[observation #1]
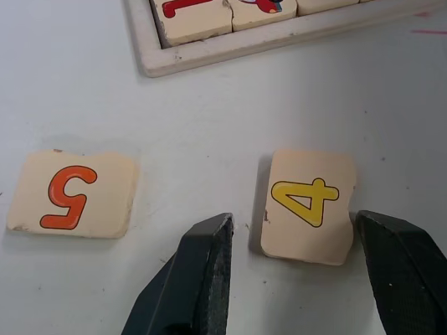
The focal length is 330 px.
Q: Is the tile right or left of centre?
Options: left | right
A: left
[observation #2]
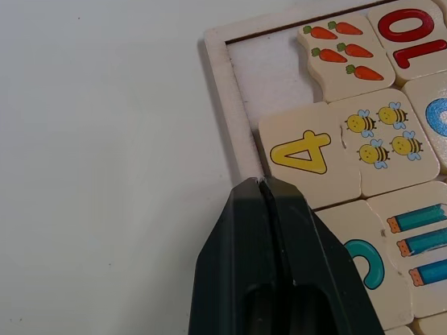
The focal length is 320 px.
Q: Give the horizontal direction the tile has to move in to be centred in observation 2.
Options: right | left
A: left
